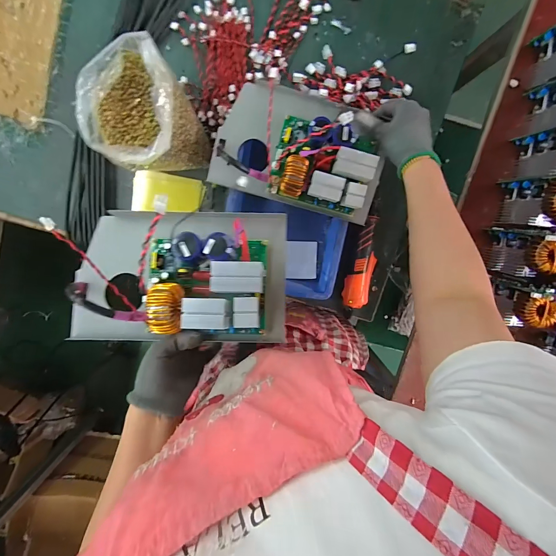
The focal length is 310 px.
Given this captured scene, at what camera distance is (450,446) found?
0.17 m

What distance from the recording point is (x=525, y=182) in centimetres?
48.0

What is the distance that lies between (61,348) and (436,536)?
5.194 ft

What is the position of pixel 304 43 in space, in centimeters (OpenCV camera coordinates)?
(4.8, -42.8, 56.5)

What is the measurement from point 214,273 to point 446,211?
0.30 m

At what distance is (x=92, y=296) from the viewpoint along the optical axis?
15.86 inches

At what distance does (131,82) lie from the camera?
0.49 meters

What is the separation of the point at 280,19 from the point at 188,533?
72.0cm

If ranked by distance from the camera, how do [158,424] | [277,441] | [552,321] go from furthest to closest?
[552,321] → [158,424] → [277,441]

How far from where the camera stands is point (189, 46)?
0.56 metres

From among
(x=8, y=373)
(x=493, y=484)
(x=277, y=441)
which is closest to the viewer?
(x=493, y=484)

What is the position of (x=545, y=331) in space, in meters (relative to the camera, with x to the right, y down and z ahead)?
(0.483, 0.096, 0.559)

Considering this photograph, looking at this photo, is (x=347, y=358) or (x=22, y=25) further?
(x=22, y=25)

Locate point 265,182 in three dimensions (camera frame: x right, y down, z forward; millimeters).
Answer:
(-20, -158, 509)

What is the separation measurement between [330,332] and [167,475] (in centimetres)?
33.9

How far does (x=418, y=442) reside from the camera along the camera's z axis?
18.0 cm

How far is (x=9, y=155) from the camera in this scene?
58.0 centimetres

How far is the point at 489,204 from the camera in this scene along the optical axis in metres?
0.56

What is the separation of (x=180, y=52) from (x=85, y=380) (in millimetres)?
1409

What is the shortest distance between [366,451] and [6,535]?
4.896 ft

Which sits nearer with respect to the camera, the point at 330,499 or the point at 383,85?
the point at 330,499

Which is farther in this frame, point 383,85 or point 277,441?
point 383,85

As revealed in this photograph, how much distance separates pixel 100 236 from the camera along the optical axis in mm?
413
